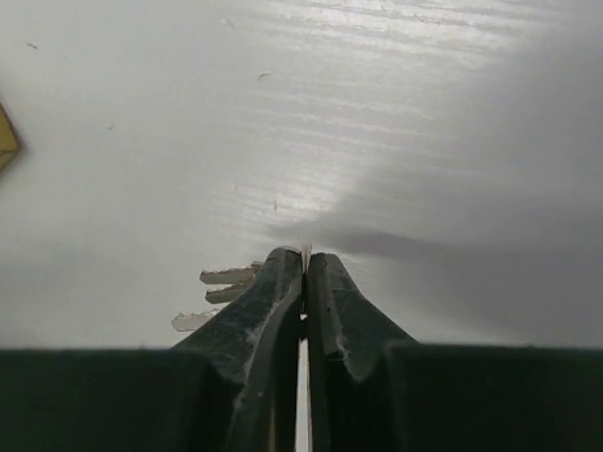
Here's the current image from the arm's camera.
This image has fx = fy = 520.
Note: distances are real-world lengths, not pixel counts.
How far off is pixel (27, 118) from pixel (287, 89)? Reply in plain English.

It's about 12.5 centimeters.

Of pixel (27, 118) and pixel (546, 74), which one is farther from the camera? Reply in plain English.

Pixel (27, 118), by depth.

What depth does the camera see pixel (127, 222) at? Reply in plain English.

Depth: 21.8 centimeters.

As seen in the photo, which lies farther from the camera: pixel (33, 93) or pixel (377, 173)? Reply in plain English.

Pixel (33, 93) is the more distant one.

Find the distance between pixel (279, 233) and the camera. Reply in plain English.

19.2 centimeters, roughly.

How far away from the viewer does pixel (287, 89) sit? Reply in plain English.

Approximately 17.6 centimeters.

